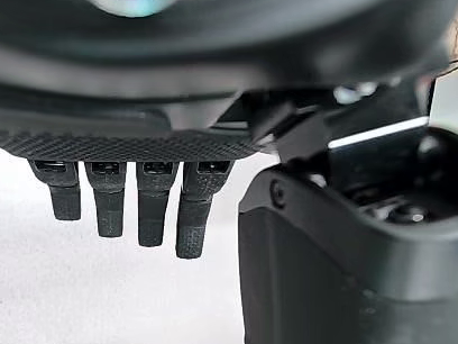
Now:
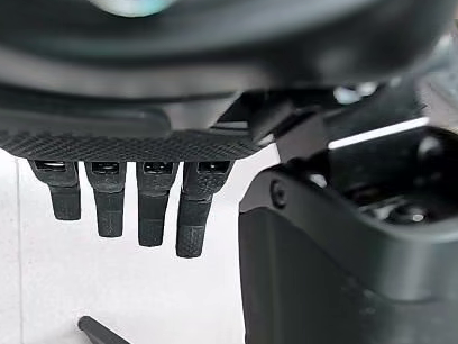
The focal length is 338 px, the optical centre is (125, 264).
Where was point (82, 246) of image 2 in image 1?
[55, 280]
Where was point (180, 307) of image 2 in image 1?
[147, 331]
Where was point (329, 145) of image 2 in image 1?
on the gripper
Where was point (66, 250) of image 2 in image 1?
[37, 286]
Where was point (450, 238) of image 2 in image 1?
on the gripper
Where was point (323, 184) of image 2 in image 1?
on the gripper
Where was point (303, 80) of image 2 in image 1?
on the gripper
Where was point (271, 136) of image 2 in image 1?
on the gripper
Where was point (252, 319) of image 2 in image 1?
on the gripper
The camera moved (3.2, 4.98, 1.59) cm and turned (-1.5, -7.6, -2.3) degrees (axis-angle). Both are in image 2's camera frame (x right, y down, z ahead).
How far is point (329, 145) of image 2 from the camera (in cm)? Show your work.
In image 1: it moves with the camera, so can't triangulate
Estimated depth ≈ 5.2 cm
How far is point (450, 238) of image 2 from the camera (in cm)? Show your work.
In image 1: it moves with the camera, so can't triangulate
Estimated depth ≈ 4.5 cm
